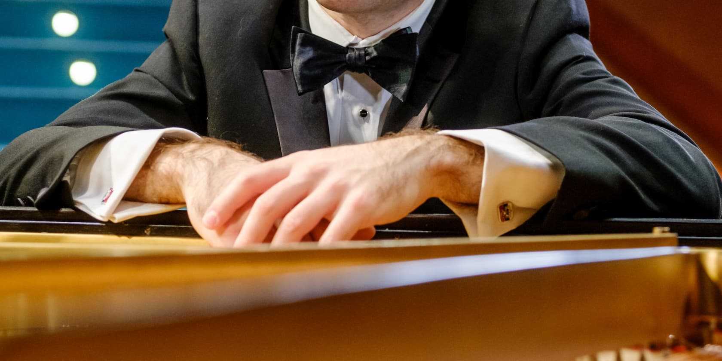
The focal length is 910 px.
(1) From where the camera stands, is point 596,177 or the black bow tie at pixel 357,60 closer?
Solution: point 596,177
(2) Where along the depth axis is point 508,0, counting from the camera? Report lengths in centimetres.
Solution: 87.7 centimeters
(3) distance camera point 484,45
Report lengths in centimetres.
Solution: 86.7 centimeters
(4) Report the depth value at point 341,24. Report lengths in centimetres.
Solution: 92.8 centimeters
(5) Can you measure the black bow tie at pixel 357,60 to point 508,0? Report lengths in centimetres.
Solution: 16.1 centimeters
